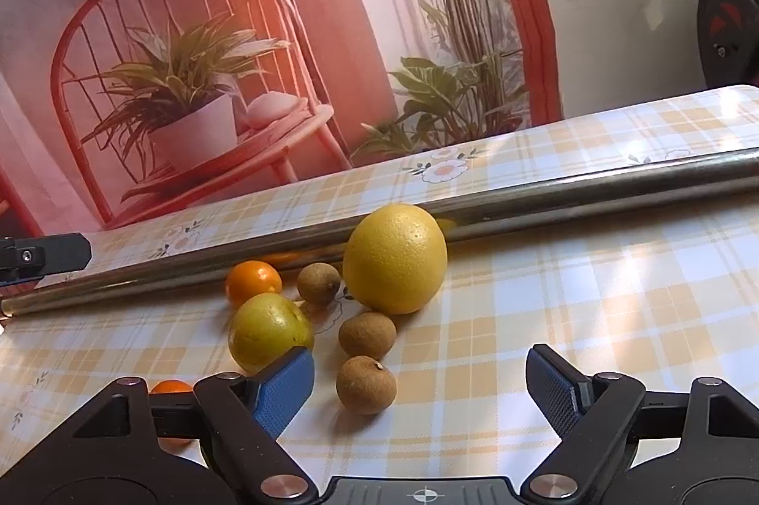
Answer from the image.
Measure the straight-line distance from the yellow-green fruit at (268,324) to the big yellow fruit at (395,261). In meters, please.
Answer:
0.07 meters.
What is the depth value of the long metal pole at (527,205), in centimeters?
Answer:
26 centimeters.
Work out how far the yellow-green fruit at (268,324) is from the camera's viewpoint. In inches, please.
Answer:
9 inches.
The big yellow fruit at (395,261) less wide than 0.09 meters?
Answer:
Yes.
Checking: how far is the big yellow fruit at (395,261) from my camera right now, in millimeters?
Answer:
228 millimeters.
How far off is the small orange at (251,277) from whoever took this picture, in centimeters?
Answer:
28 centimeters.
